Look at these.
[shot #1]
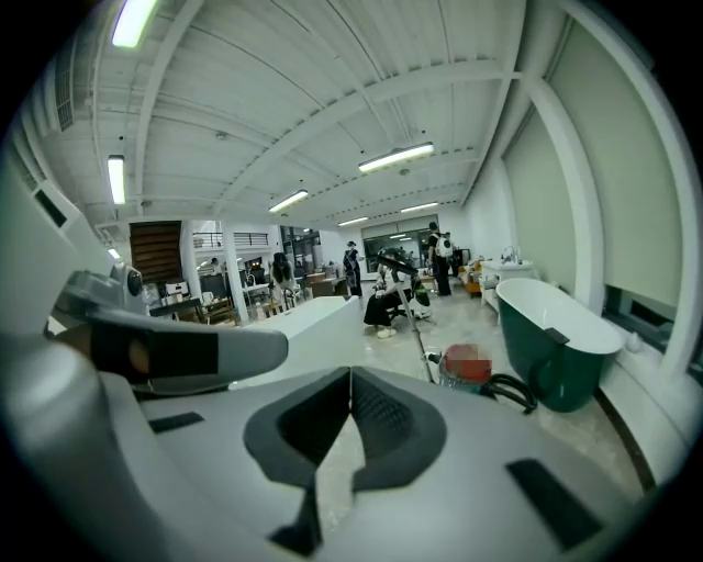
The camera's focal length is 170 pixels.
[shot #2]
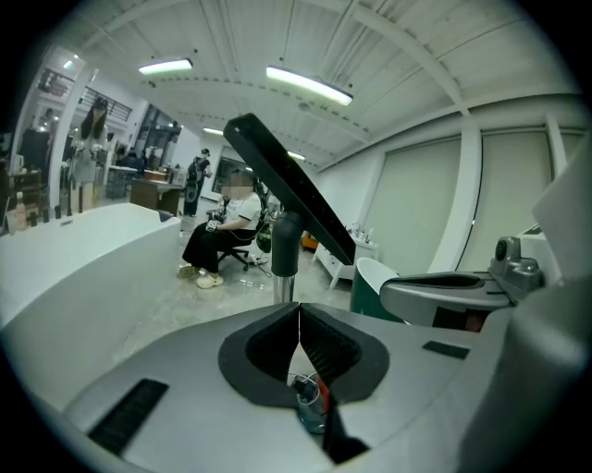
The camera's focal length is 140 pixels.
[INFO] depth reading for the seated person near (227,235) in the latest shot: 4 feet
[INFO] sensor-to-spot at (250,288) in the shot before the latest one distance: 13 feet
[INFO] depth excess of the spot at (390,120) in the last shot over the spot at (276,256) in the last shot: 5 feet
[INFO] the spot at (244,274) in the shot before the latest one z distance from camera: 14 feet
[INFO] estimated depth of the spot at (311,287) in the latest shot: 6 feet
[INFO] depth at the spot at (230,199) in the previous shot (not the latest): 9 feet
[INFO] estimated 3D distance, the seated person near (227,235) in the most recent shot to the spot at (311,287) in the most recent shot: 4 feet
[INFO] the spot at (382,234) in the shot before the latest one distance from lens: 18 feet
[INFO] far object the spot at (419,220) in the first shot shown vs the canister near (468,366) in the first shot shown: the spot at (419,220) in the first shot shown
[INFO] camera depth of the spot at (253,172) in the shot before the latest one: 7 feet
